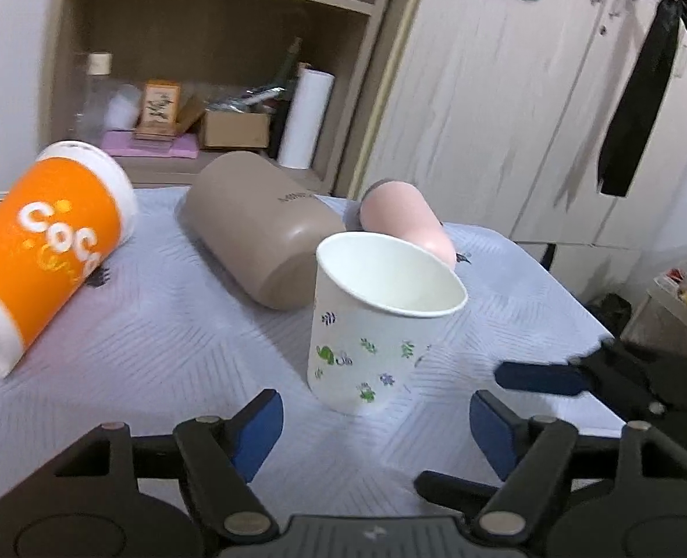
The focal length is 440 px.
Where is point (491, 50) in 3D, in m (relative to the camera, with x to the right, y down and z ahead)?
(0.238, -0.380, 0.616)

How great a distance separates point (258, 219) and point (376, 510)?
17.3cm

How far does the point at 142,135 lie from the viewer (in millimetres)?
679

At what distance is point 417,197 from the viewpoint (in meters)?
0.37

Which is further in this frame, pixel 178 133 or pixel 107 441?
pixel 178 133

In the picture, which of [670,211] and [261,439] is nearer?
[261,439]

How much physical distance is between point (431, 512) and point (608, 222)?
113.6 cm

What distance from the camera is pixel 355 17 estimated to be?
627 millimetres

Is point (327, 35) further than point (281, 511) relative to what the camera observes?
Yes

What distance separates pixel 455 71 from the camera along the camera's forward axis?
0.62 metres

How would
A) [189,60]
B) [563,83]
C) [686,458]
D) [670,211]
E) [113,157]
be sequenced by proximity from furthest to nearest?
[670,211], [189,60], [563,83], [113,157], [686,458]

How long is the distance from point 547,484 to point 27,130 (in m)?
1.04

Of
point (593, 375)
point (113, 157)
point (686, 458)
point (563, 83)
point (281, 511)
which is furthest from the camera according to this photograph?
point (563, 83)

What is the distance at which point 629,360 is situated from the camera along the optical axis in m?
0.19

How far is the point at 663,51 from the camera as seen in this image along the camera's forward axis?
576 mm

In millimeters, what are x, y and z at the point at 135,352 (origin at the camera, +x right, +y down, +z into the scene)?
(-116, 40, 220)

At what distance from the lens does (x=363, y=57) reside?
628mm

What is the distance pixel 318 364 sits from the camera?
0.22 meters

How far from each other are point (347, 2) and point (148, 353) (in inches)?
23.00

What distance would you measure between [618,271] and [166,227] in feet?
4.57

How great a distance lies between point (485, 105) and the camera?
678mm

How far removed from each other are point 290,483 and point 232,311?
12.4 centimetres

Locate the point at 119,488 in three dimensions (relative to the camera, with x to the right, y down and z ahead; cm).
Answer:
(-4.0, 3.6, 6.3)
